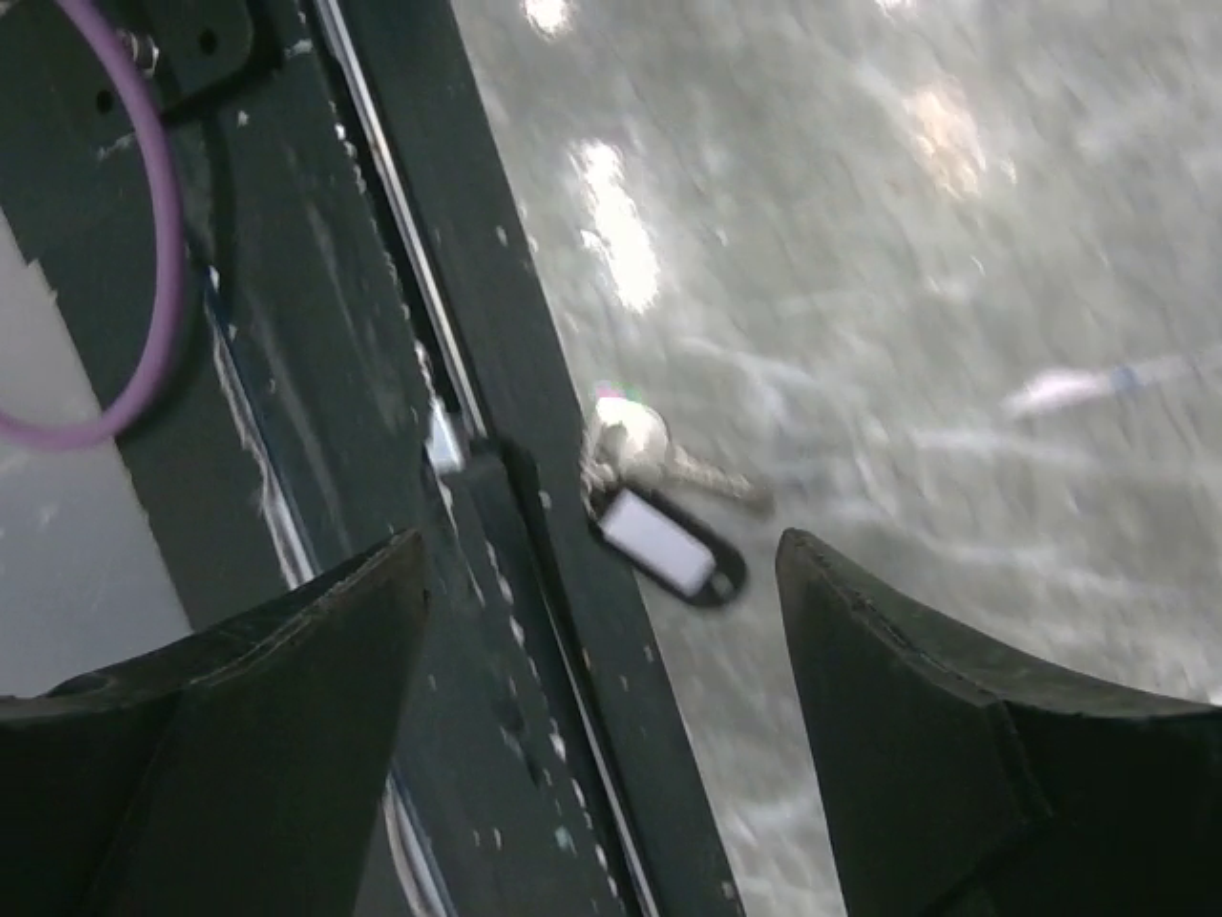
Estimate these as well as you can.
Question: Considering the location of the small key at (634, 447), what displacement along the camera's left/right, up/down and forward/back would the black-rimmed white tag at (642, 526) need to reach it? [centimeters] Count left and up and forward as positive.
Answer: [0.2, 2.2, -0.3]

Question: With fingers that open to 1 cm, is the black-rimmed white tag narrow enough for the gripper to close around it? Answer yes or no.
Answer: no

